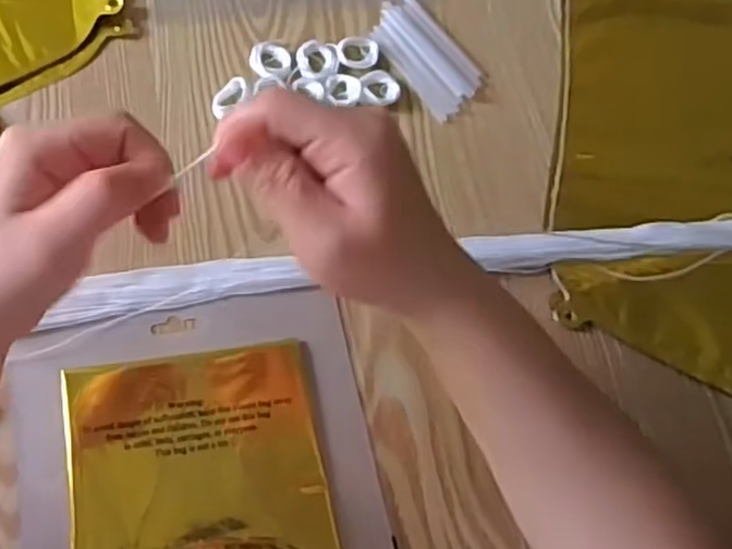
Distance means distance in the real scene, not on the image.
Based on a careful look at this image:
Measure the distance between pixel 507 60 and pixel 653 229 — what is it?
147 mm

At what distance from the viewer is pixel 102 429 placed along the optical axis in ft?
1.294

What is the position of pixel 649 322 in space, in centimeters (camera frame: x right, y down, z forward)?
(15.9, 2.8, 49.4)

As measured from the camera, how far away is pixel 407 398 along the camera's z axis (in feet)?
1.476

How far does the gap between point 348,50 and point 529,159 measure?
0.137 metres

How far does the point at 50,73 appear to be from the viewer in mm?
464

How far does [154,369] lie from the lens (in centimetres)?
41.5

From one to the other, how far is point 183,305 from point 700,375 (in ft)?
0.998

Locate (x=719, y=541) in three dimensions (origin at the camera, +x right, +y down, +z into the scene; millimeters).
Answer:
(184, 146, 466)

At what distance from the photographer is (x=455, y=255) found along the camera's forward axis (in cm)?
31.5

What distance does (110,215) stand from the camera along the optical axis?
24.5cm

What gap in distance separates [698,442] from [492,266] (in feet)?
0.489

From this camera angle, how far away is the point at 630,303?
1.624 ft

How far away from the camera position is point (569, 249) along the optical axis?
1.561ft

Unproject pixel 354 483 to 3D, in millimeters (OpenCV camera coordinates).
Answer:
(-10, 114, 422)

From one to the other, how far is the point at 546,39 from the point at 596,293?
0.181 metres

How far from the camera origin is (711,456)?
18.87 inches
